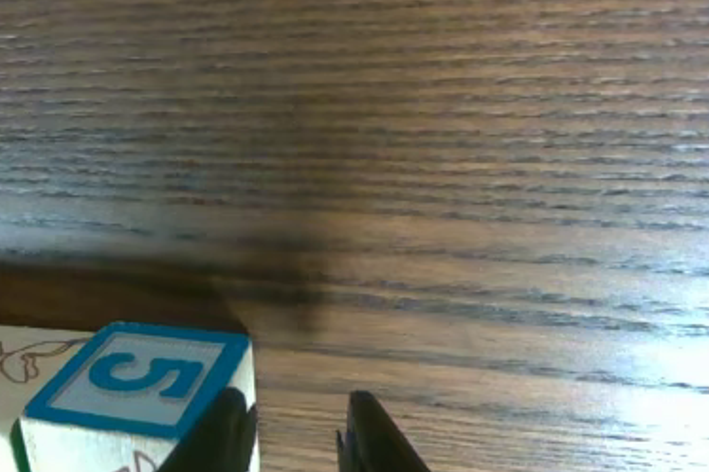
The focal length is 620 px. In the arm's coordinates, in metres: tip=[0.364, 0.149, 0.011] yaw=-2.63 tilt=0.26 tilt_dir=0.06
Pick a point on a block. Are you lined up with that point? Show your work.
Block: pixel (105, 421)
Going straight down, the gripper lands at: (316, 353)
Gap right in the picture ≈ -0.027 m
Gap up in the picture ≈ 0.000 m
Picture right, in the arm's axes = (cos(yaw), sin(yaw)) = (cos(-2.63), sin(-2.63)) = (-0.872, -0.490)
Picture up, in the arm's axes = (-sin(yaw), cos(yaw)) = (0.490, -0.872)
Move = gap right · picture right + gap up · picture up = -0.027 · (-0.872, -0.490) + 0.000 · (0.490, -0.872) = (0.024, 0.013) m
Target = tip + move = (0.364, 0.149) + (0.024, 0.013) = (0.388, 0.162) m
Length of the move = √(0.024² + 0.013²) = 0.027 m
Lined up (within 0.02 m)? 0.027 ≥ 0.02, so no
